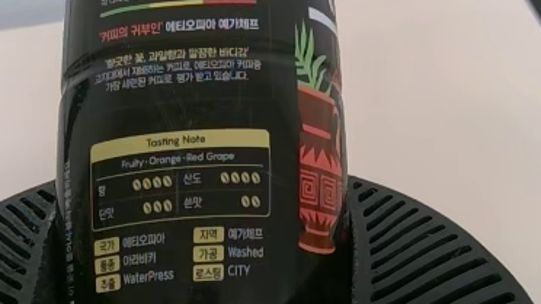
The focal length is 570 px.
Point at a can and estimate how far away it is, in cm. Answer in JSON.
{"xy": [201, 152], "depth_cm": 9.7}
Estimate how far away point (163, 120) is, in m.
0.10
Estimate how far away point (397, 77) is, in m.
0.33
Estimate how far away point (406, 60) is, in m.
0.33
